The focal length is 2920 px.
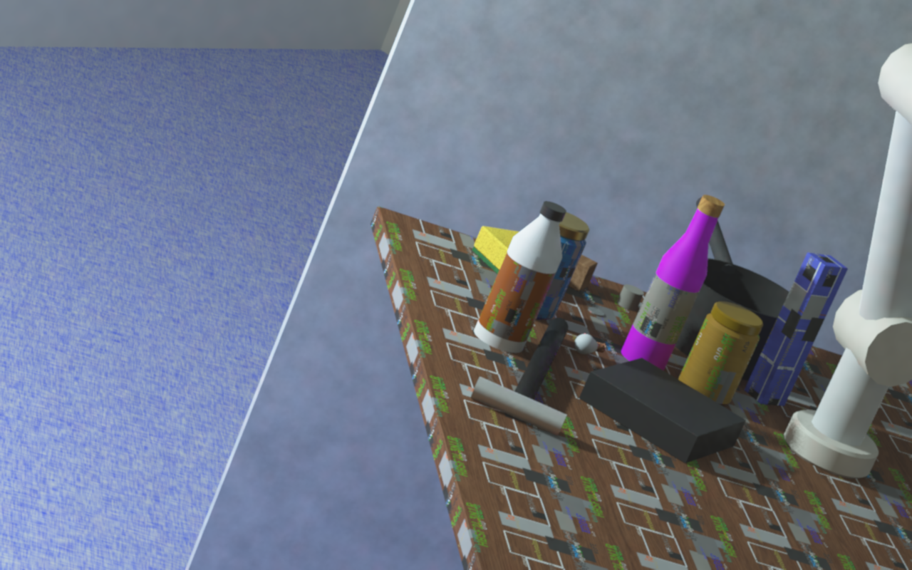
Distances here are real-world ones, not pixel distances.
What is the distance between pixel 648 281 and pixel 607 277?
6.1 cm

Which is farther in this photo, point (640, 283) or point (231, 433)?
point (231, 433)

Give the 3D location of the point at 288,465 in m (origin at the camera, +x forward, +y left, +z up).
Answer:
(4.263, 0.244, -0.264)

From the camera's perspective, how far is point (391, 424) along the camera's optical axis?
4.258 meters

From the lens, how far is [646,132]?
413.1cm

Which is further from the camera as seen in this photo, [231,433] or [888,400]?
[231,433]

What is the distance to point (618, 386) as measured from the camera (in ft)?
11.452

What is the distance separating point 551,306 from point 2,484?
110.9 centimetres

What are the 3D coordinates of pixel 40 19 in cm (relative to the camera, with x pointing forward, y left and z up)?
(637.1, 90.8, 58.0)

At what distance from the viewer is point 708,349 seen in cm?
365.0

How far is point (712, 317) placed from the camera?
12.004 feet

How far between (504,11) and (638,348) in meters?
0.591

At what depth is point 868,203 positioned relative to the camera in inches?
166.04

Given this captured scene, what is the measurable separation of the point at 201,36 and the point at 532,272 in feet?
11.260

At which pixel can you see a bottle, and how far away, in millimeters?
[522,282], 3536 millimeters

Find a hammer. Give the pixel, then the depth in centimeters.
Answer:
(529, 385), 341.9 centimeters

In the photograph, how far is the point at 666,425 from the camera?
11.347 feet

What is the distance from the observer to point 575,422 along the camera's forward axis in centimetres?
344.0

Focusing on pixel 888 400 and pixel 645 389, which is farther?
pixel 888 400
